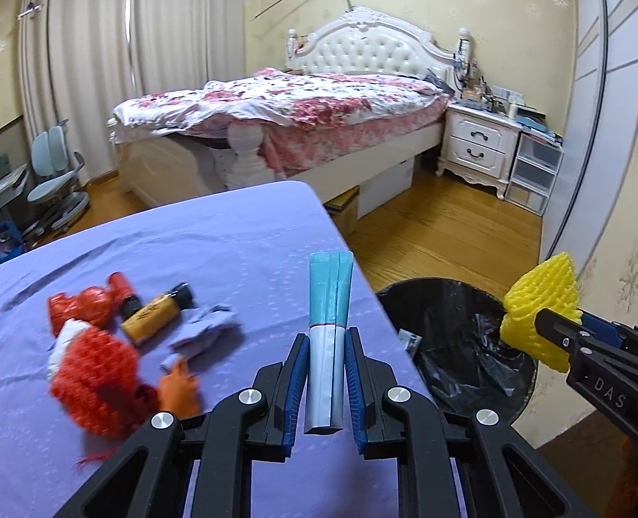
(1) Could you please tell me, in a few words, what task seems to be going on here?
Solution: Clearing items into a trash bin
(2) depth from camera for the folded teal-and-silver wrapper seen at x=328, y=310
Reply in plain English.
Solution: About 0.126 metres from the camera.
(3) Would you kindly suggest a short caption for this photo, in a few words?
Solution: Robot grippers tidying up in a bedroom
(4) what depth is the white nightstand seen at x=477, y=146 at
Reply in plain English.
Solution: Around 1.633 metres.
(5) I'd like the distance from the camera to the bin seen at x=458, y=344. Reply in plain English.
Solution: Approximately 0.408 metres.
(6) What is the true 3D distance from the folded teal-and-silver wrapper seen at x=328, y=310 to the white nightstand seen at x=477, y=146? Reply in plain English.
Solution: approx 2.005 metres
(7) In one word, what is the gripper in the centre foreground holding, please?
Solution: Packet
